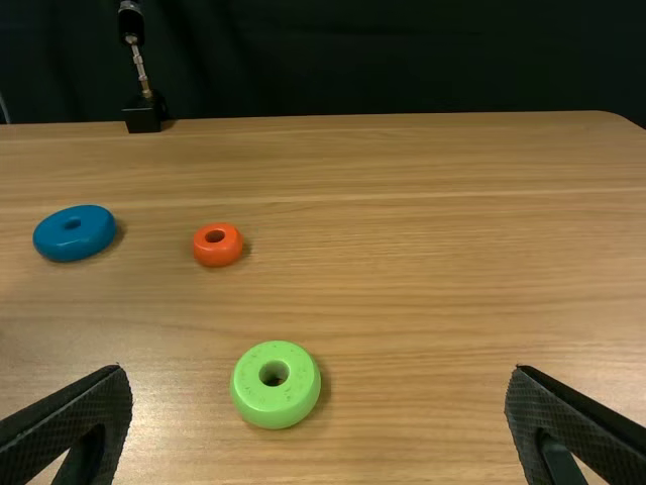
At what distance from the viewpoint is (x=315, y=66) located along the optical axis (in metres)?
0.652

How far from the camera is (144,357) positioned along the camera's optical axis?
0.861 feet

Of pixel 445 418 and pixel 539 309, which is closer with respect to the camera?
pixel 445 418

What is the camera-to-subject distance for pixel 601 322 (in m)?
0.278

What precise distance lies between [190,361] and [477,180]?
35.1 cm

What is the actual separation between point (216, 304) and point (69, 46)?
0.587m

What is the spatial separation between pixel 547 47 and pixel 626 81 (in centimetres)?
15.2

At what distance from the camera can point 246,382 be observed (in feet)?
0.734

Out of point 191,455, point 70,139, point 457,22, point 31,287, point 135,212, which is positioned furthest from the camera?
point 457,22

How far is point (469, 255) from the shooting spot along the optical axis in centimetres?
33.7

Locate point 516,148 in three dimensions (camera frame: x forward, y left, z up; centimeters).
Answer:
(49.6, -25.4, 12.3)

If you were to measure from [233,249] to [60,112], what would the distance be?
58.3 cm

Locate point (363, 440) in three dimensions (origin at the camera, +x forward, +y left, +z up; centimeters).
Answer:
(21.7, -2.6, -10.9)

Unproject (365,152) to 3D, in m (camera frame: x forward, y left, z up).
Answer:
(0.493, -0.062, 0.116)

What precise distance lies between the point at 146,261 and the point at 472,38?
0.591 metres

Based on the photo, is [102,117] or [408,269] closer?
[408,269]

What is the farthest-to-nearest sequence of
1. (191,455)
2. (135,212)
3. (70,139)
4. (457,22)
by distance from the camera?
1. (457,22)
2. (70,139)
3. (135,212)
4. (191,455)

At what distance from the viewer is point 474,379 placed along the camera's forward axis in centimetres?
24.5

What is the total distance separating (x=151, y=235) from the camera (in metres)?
0.368

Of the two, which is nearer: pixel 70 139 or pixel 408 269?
pixel 408 269

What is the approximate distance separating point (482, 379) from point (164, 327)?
0.219m

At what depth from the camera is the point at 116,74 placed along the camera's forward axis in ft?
2.125

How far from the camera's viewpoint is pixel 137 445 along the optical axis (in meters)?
0.217
